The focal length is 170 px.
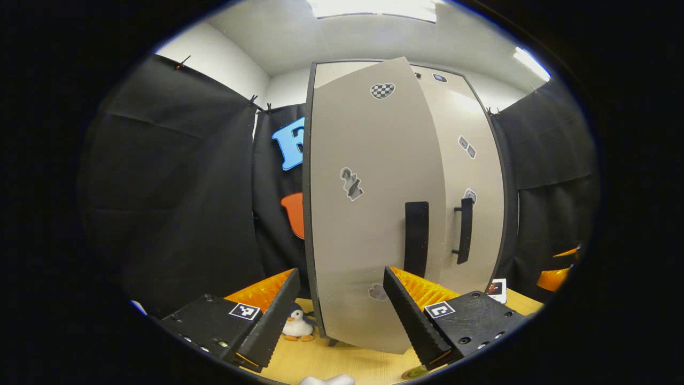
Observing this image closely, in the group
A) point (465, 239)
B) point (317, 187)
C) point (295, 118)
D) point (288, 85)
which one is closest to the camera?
point (465, 239)

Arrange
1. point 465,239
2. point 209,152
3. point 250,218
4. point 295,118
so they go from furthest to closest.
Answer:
1. point 295,118
2. point 250,218
3. point 209,152
4. point 465,239

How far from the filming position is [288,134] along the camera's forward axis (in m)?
0.960

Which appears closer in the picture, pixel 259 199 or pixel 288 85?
pixel 259 199

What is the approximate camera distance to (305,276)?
3.072 ft

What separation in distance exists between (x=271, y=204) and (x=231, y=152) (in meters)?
0.415

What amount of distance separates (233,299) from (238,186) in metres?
0.876

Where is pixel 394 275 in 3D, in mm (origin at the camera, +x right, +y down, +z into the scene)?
(46, 78, 127)

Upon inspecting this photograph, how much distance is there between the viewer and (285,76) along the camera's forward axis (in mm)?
1428

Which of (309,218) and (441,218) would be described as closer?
(441,218)

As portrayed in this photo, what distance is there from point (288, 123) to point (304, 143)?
0.779 m

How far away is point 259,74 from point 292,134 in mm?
1299

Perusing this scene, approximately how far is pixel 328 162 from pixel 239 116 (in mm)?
863

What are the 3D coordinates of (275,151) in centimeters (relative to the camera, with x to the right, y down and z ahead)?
(-40.8, -31.1, 98.0)

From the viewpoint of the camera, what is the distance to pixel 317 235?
33.8 centimetres

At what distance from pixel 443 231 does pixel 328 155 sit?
26.5 cm

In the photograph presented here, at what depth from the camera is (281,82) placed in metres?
1.427

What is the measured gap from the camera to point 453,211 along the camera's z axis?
246 mm

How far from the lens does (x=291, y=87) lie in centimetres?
141.0

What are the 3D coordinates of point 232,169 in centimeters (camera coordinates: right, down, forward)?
(-57.2, -15.0, 76.1)

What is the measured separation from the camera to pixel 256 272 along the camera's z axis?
0.805 metres

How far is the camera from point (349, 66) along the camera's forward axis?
1.198 ft

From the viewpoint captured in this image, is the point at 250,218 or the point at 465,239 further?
the point at 250,218
